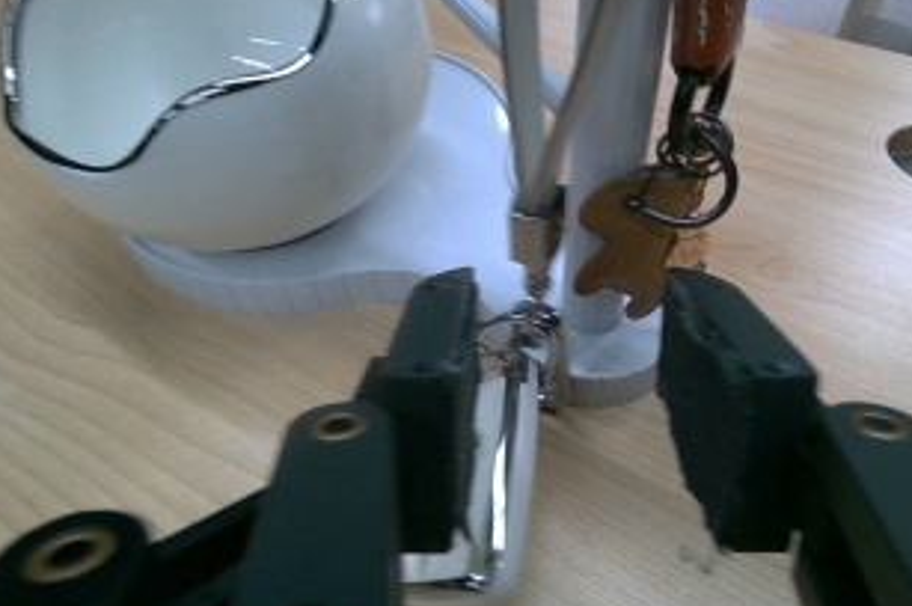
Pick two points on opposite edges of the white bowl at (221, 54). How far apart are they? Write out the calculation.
Actual size ≈ 13.1 cm
Opposite edges: (4, 90), (426, 90)
Apparent size = 426 − 4 = 422 px
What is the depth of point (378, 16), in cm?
18.0
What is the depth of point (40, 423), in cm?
19.9
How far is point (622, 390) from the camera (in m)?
0.195
